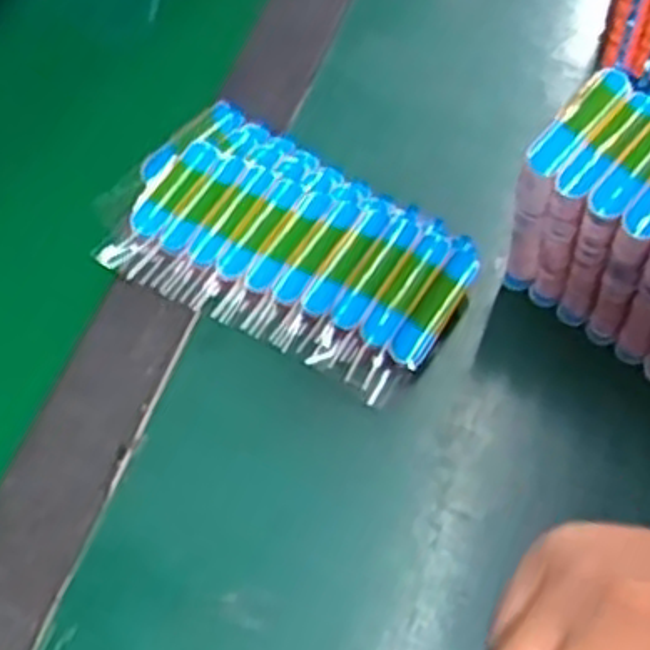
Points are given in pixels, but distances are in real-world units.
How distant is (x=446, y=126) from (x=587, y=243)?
141mm

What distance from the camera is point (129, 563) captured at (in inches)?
15.61

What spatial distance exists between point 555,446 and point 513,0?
29.1cm

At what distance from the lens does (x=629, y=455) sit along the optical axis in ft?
1.43

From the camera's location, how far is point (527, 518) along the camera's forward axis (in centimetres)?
41.4

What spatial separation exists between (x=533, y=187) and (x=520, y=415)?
0.316 ft

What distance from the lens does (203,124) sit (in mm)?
514

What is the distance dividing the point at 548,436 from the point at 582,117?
0.13 metres

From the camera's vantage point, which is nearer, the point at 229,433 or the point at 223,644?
the point at 223,644

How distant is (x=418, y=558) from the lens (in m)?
0.40

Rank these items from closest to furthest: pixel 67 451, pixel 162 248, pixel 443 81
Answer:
pixel 67 451 → pixel 162 248 → pixel 443 81

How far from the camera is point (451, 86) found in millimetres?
544

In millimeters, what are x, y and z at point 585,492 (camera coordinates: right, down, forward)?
(108, 69, 428)

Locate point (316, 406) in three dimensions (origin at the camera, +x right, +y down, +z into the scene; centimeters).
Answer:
(-0.3, 3.3, 42.7)

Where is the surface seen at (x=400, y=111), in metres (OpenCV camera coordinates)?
(0.039, -0.110, 0.529)

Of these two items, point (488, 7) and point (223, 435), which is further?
point (488, 7)

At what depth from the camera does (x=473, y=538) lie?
407mm

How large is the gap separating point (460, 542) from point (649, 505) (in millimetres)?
85

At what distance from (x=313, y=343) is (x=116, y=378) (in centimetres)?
8.5

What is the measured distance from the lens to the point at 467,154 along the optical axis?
52.3 centimetres

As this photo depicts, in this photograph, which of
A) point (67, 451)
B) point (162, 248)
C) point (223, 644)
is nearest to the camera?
point (223, 644)

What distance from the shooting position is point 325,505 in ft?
1.34
